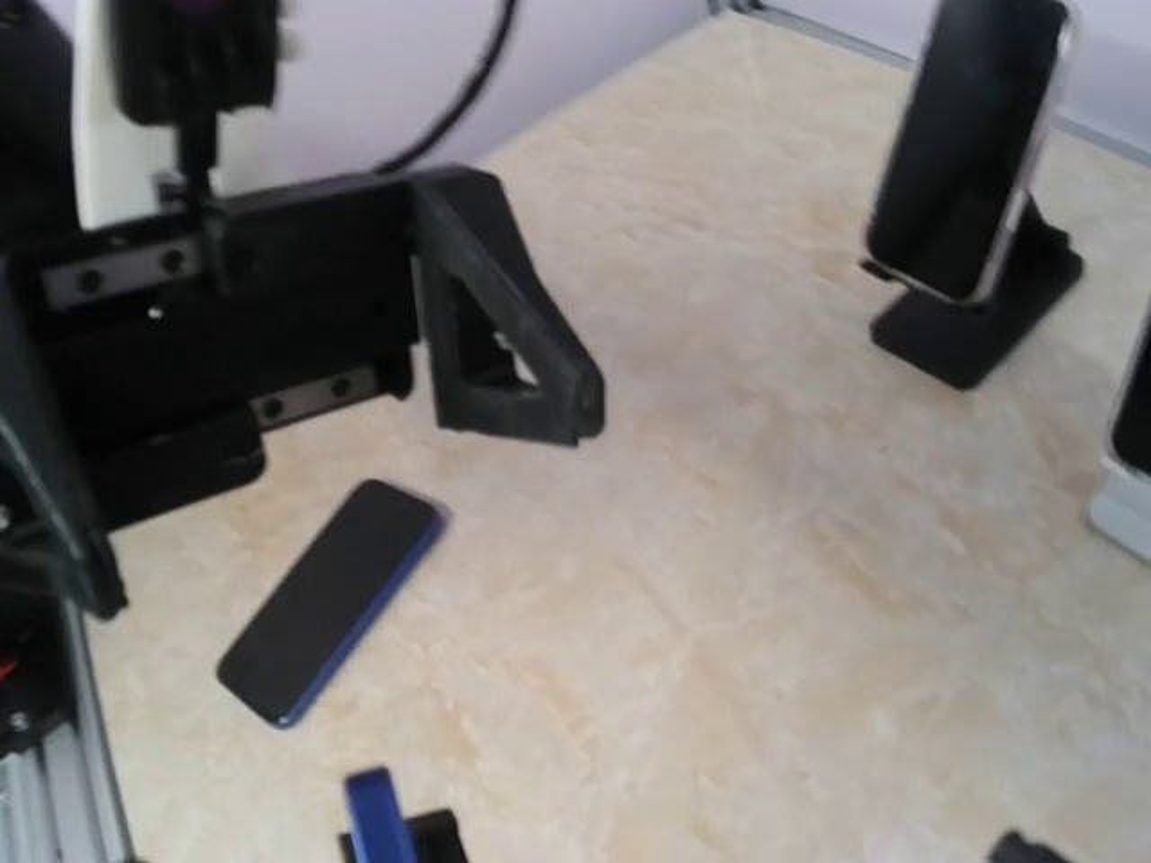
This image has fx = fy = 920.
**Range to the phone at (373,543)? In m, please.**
0.503 m

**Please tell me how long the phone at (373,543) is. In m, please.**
0.145 m

